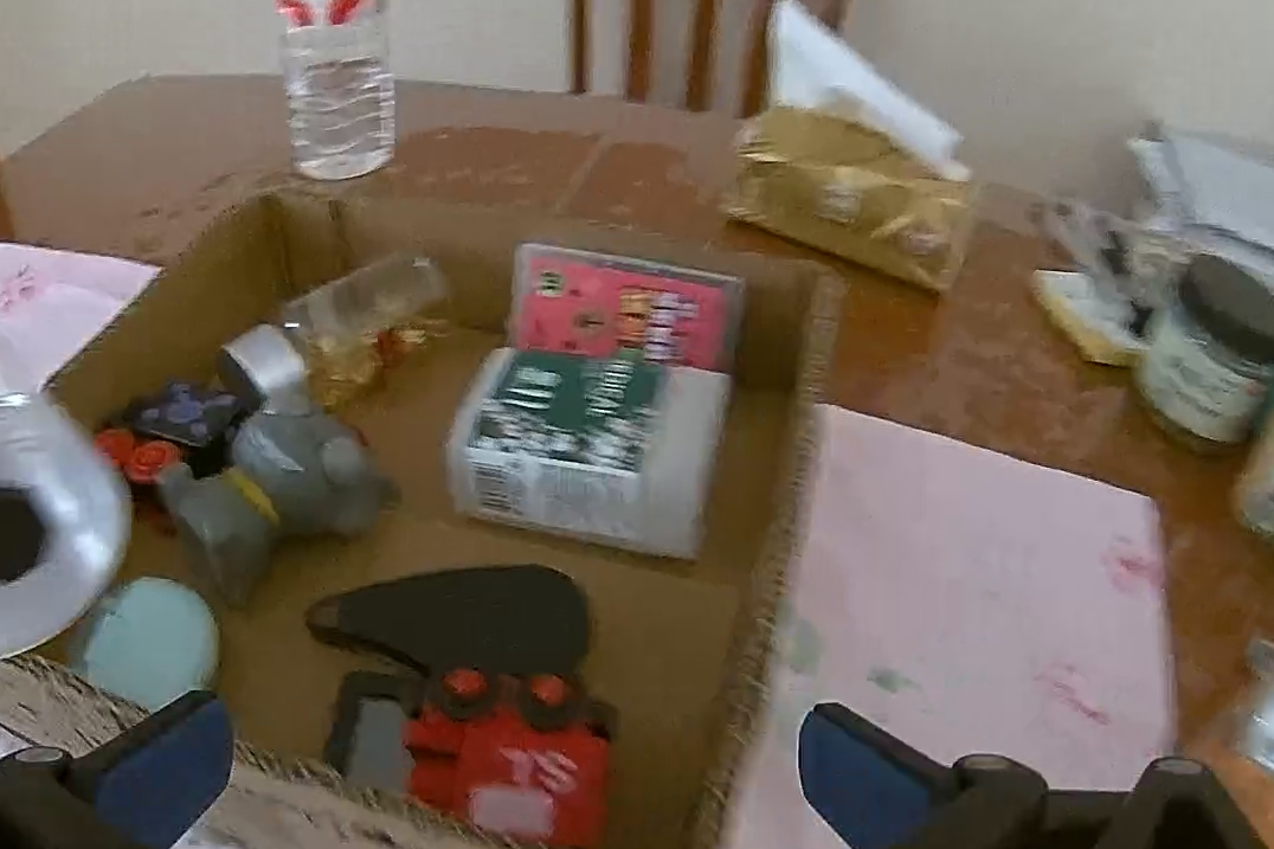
From what you can see, is the small bottle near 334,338 too wide to fit between fingers opened to 8 centimeters? (yes/no) no
In the photo, is the small bottle further right or further left than the black-lidded plastic jar? left
In this image, would the small bottle be right or left of the cardboard box near 682,631? left
Looking at the picture, is the black-lidded plastic jar down or up from the cardboard box near 682,631? Just say which. up
Direction in the image for moving the cardboard box near 682,631 to the small bottle? Answer up or down. up
